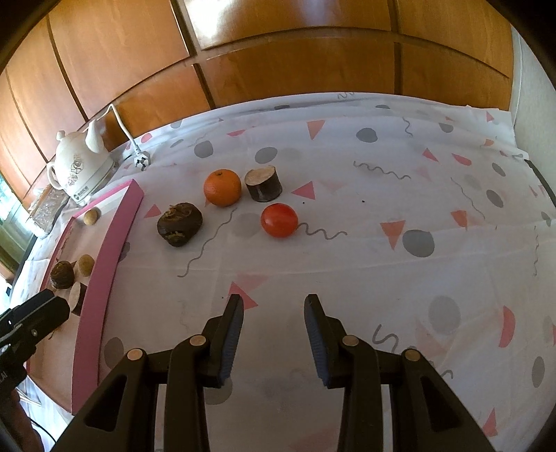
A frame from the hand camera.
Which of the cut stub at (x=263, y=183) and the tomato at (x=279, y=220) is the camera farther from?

The cut stub.

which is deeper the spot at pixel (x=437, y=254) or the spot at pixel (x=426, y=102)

The spot at pixel (x=426, y=102).

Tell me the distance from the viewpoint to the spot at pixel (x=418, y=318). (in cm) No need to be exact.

11 cm.

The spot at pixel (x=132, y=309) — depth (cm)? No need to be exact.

16 cm.

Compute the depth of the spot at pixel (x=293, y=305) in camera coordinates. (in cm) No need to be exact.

14 cm.

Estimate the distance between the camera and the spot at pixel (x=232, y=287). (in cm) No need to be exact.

16 cm.

